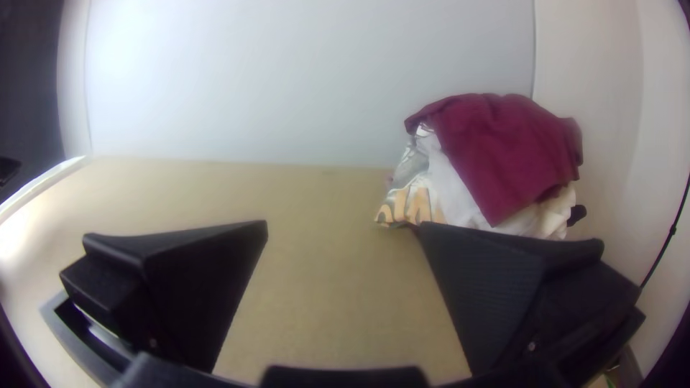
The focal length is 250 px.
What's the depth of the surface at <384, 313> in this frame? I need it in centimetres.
20.9 centimetres
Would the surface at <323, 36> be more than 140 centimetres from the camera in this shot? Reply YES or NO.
NO
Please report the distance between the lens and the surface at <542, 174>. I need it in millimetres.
176 millimetres
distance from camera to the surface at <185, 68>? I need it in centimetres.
60.8 centimetres
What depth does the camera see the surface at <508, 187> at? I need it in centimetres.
19.5 centimetres
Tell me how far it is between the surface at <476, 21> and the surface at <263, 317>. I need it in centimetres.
78.4 centimetres
